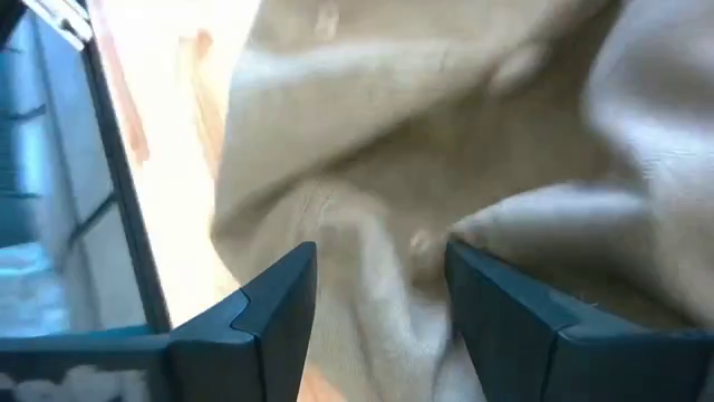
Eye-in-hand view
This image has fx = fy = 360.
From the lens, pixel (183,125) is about 20.1cm away.
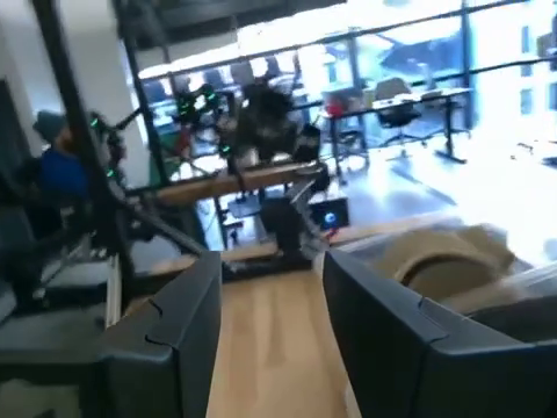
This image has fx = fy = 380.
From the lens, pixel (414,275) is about 38.9cm away.
